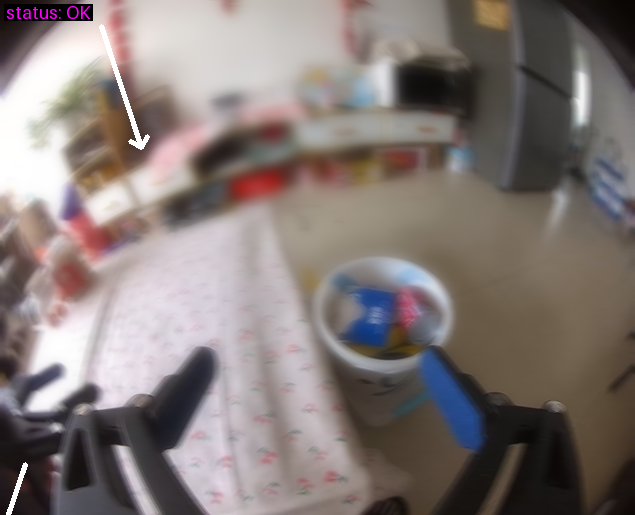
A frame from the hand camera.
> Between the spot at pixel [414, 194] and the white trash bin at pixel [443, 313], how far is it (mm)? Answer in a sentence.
The distance of the white trash bin at pixel [443, 313] from the spot at pixel [414, 194] is about 996 mm.
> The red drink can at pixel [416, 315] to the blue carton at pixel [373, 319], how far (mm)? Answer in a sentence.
The direct distance between the red drink can at pixel [416, 315] and the blue carton at pixel [373, 319] works out to 58 mm.
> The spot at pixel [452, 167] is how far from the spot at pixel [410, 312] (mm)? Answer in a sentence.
The actual distance between the spot at pixel [410, 312] and the spot at pixel [452, 167] is close to 1508 mm.
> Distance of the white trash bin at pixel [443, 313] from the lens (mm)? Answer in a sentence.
The camera sees the white trash bin at pixel [443, 313] at a depth of 303 mm.
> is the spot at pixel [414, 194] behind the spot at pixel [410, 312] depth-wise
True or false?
true
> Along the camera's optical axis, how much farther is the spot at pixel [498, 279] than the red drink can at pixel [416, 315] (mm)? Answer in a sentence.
The spot at pixel [498, 279] is more remote from the camera than the red drink can at pixel [416, 315] by 401 mm.
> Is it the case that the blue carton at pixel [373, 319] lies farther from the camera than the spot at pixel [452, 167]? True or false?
false
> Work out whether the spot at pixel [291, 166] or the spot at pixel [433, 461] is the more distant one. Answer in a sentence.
When the spot at pixel [291, 166] and the spot at pixel [433, 461] are compared by camera distance, the farther is the spot at pixel [291, 166].
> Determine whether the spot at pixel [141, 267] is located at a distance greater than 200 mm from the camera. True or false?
true
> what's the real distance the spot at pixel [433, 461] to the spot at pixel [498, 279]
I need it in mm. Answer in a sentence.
Measured point to point, the spot at pixel [433, 461] and the spot at pixel [498, 279] are 637 mm apart.
